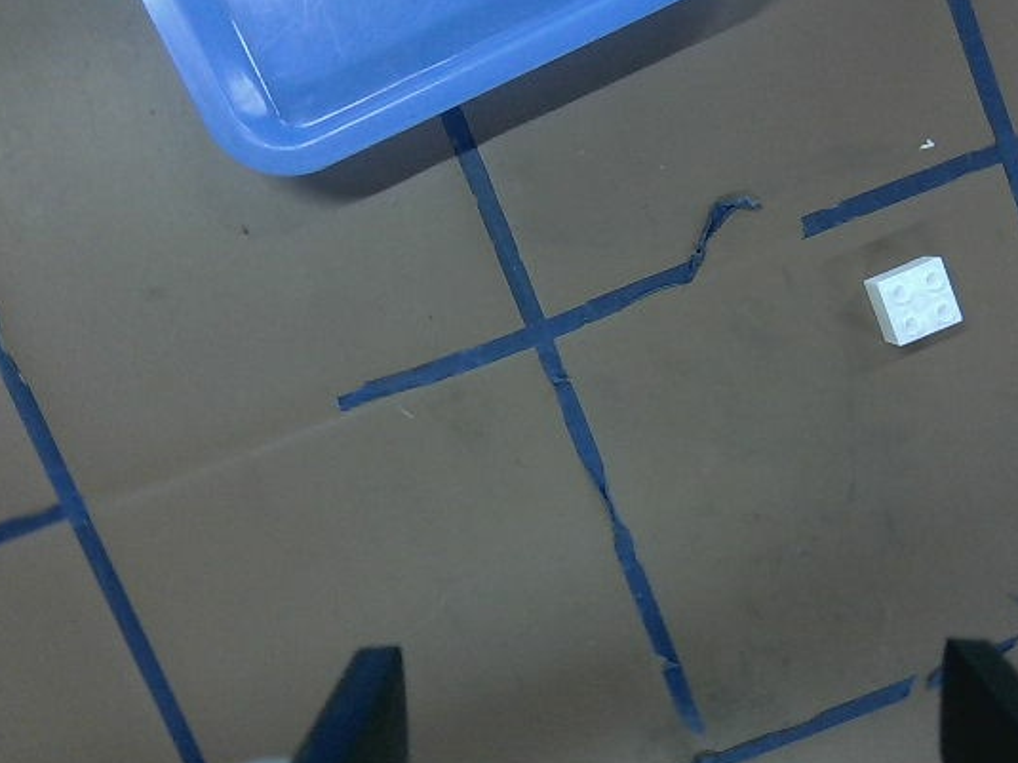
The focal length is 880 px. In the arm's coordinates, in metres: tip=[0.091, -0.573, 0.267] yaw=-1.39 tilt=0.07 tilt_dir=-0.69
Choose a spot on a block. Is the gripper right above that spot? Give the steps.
Block: pixel (914, 299)
Where the gripper would land: (601, 429)
Offset right in the image ≈ 0.142 m
Offset up in the image ≈ 0.060 m
Image right, in the arm's axes = (cos(yaw), sin(yaw)) = (cos(-1.39), sin(-1.39)) = (0.180, -0.984)
Image up, in the arm's axes = (-sin(yaw), cos(yaw)) = (0.984, 0.180)
Move = offset right × image right + offset up × image up = 0.142 × (0.180, -0.984) + 0.060 × (0.984, 0.180) = (0.085, -0.129) m
Goal = tip + move = (0.091, -0.573) + (0.085, -0.129) = (0.176, -0.702) m
Distance to move = √(0.085² + (-0.129)²) = 0.154 m
Lined up (within 0.02 m)? 0.154 ≥ 0.02, so no
